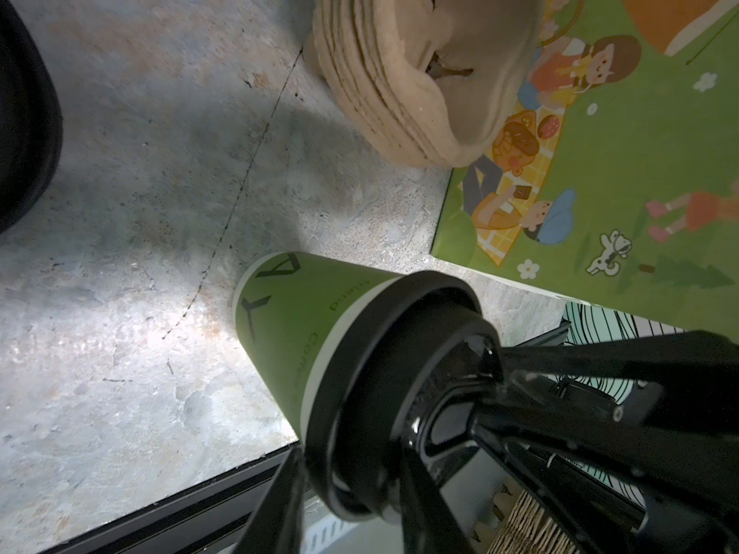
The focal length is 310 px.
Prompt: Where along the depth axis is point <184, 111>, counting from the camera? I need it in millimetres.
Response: ~133 mm

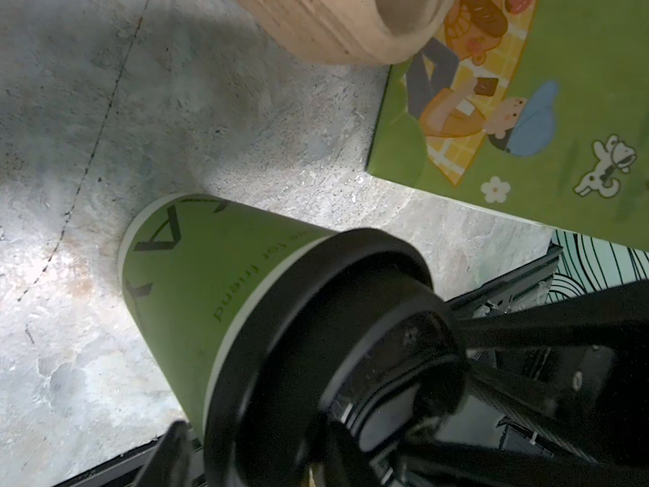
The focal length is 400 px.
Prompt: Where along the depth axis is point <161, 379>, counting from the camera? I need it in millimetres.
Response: ~207 mm

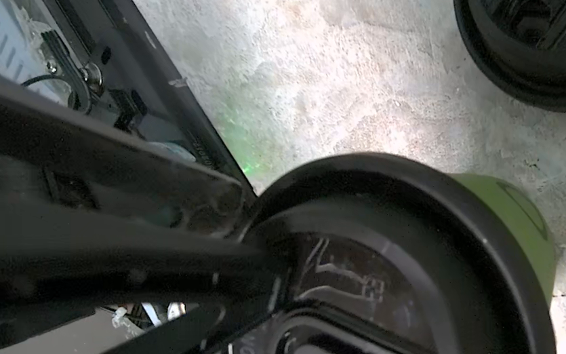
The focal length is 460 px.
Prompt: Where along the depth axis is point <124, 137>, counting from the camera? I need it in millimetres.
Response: ~110 mm

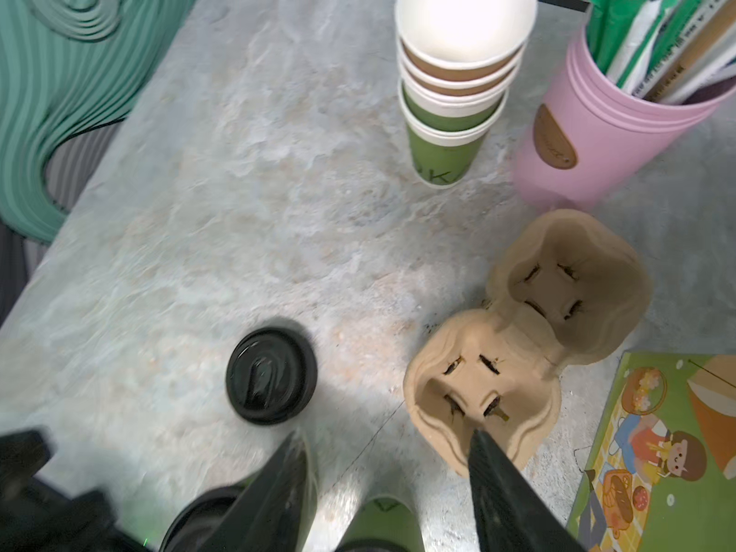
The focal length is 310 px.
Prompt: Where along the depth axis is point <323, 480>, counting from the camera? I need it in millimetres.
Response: ~306 mm

